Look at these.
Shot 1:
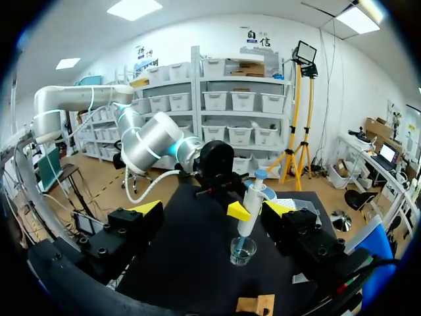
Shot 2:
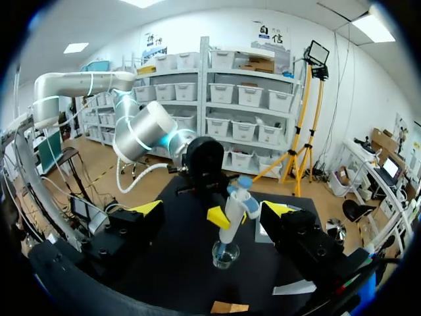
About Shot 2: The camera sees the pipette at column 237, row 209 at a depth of 17 cm.
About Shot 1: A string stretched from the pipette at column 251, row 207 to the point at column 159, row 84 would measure 187 cm.
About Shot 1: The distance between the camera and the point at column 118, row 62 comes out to 196 cm.
